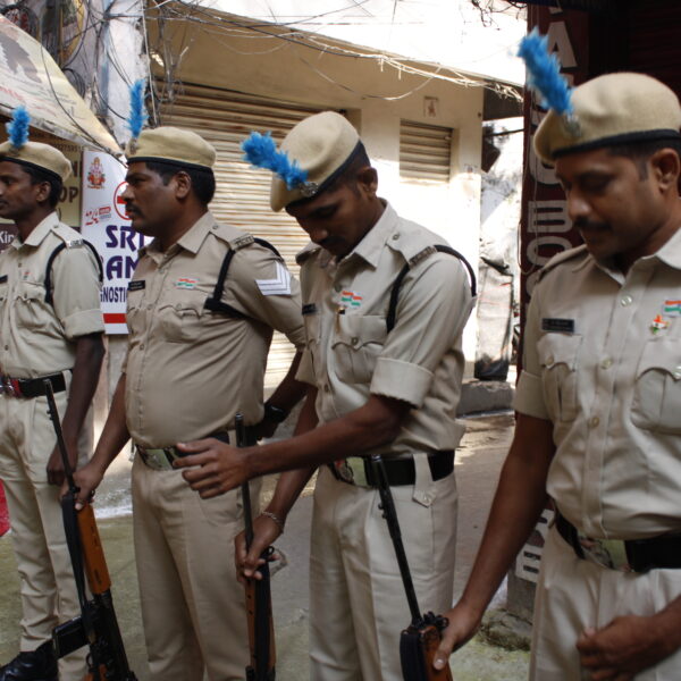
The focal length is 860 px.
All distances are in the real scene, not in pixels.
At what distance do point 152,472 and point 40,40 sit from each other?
455 cm

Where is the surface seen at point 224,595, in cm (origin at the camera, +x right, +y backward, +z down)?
(-39, -291, 86)

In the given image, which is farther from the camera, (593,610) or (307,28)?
(307,28)

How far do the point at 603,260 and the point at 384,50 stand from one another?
263 inches

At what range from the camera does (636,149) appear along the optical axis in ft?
5.17

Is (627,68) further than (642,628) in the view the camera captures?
Yes

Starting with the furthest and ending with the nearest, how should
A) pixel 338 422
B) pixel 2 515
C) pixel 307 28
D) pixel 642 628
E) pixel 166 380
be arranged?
pixel 307 28 > pixel 2 515 > pixel 166 380 > pixel 338 422 > pixel 642 628

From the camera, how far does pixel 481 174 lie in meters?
10.5

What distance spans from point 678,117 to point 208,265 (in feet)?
5.84

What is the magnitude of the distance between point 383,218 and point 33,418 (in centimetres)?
204

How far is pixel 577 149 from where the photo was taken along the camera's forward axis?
63.7 inches

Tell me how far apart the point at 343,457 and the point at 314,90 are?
660cm

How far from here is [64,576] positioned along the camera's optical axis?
11.9ft

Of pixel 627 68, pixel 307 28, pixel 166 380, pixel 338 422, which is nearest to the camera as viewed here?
pixel 338 422

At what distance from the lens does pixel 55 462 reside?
11.7ft

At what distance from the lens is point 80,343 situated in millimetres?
3660

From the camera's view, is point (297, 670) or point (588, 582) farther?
point (297, 670)

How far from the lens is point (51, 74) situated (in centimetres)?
559

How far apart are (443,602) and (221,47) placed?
20.3ft

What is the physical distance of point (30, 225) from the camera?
12.6 ft

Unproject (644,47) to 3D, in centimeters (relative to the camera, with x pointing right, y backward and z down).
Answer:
(130, -368, -126)

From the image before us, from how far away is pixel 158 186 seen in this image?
3.03 metres

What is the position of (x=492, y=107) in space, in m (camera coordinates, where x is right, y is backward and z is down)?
(1.86, -10.58, -2.87)
